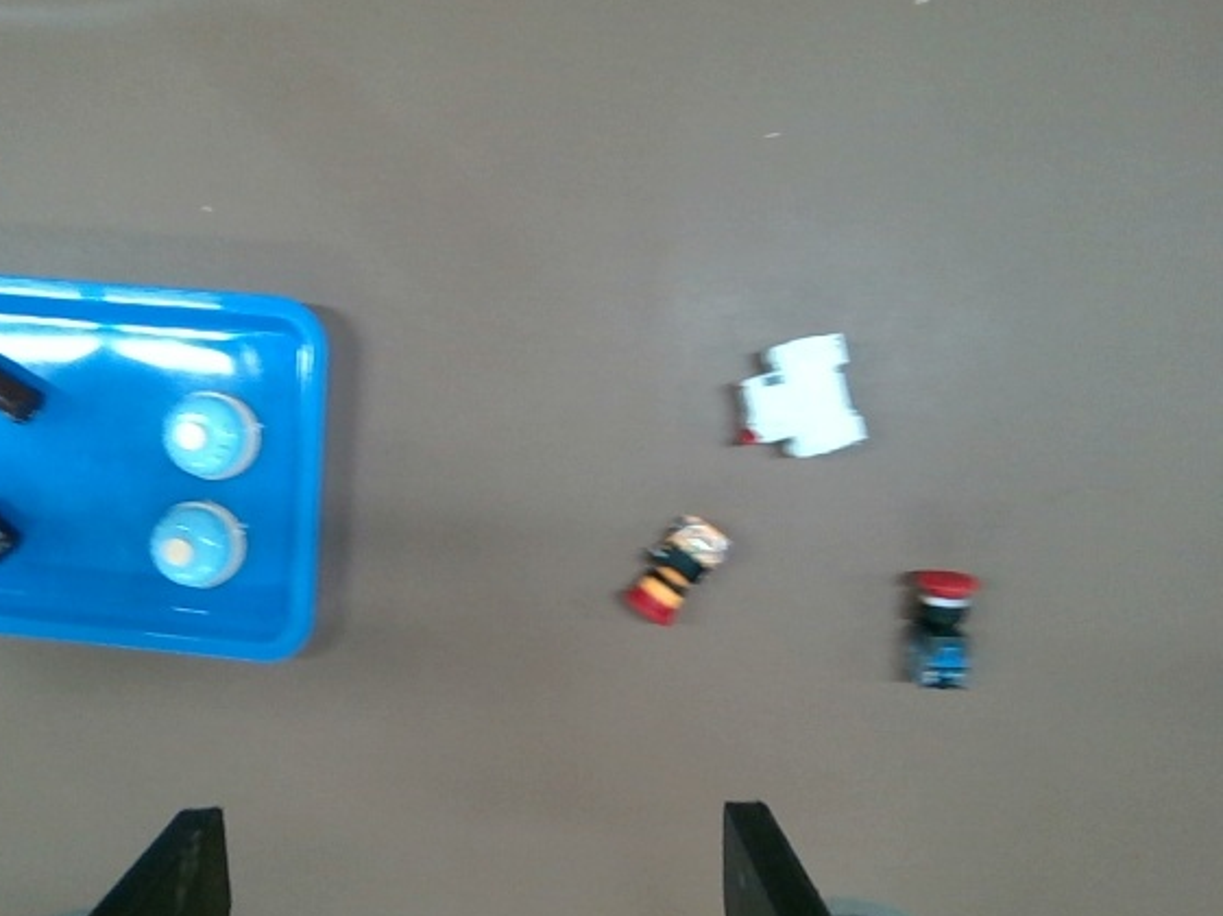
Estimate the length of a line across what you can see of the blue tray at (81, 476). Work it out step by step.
Physical size ≈ 26.4 cm
Edge pixels: (85, 642), (110, 286)
Size in the image = √((110 − 85)² + (642 − 286)²) = 357 px
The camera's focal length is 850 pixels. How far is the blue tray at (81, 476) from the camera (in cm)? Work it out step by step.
Depth = focal length × physical size ÷ size in the image = 850 × 26.4 ÷ 357 = 62.9 cm
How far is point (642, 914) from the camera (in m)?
0.653
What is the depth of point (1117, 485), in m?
0.584
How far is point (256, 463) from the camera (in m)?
0.631
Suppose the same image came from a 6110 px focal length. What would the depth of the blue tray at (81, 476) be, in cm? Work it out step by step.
Depth = focal length × physical size ÷ size in the image = 6110 × 26.4 ÷ 357 = 451.8 cm
